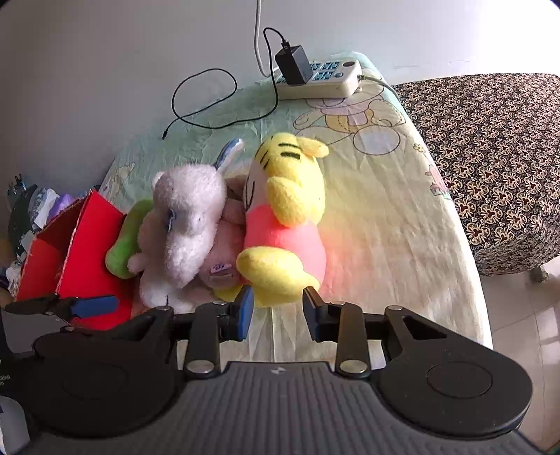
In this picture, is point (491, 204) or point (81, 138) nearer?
point (491, 204)

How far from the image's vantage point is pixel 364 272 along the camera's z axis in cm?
24.2

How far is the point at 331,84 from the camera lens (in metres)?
0.391

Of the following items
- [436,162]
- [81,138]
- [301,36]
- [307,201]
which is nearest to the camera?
[307,201]

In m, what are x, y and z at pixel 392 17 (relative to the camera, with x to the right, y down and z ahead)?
(0.263, -0.485, 0.415)

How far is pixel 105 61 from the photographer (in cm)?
45.7

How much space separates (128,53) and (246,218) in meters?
0.588

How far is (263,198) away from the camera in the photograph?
0.754ft

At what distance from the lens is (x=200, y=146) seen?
50.2 cm

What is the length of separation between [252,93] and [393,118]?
1.111 feet

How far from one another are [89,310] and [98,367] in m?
0.203

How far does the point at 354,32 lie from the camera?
0.464 meters

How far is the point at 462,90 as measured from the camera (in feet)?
1.595

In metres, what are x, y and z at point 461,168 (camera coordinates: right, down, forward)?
(0.340, -0.105, 0.390)

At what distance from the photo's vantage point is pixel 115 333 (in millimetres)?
62

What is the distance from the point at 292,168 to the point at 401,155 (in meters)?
0.174

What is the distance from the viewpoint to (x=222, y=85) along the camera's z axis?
57.9 centimetres

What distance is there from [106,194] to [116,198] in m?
0.077

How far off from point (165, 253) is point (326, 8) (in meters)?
0.579

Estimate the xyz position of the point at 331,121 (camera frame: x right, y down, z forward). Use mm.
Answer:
(82, -163, 382)

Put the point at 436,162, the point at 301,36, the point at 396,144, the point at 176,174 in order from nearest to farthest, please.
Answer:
the point at 176,174
the point at 396,144
the point at 436,162
the point at 301,36

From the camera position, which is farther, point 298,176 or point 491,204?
point 491,204

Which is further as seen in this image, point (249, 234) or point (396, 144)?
point (396, 144)
